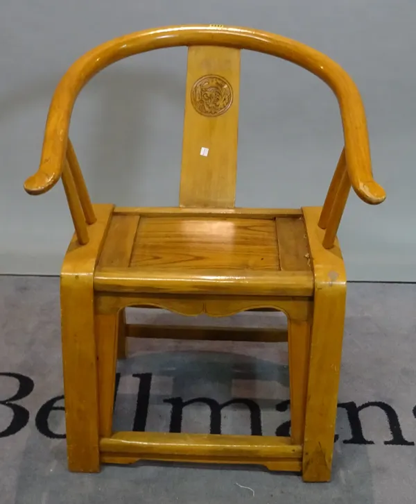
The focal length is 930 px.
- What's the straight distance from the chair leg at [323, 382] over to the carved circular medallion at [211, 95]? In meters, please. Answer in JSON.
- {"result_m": 0.69}
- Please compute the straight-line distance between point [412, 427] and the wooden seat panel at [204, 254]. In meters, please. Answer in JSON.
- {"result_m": 0.64}
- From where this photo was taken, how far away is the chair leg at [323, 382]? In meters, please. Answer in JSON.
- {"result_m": 1.90}
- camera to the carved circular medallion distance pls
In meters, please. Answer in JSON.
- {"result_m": 2.09}
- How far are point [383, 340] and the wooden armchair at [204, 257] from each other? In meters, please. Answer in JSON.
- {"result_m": 0.71}
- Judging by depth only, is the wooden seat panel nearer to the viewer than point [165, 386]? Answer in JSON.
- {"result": true}
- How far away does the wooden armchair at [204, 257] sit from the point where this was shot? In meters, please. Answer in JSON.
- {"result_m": 1.94}
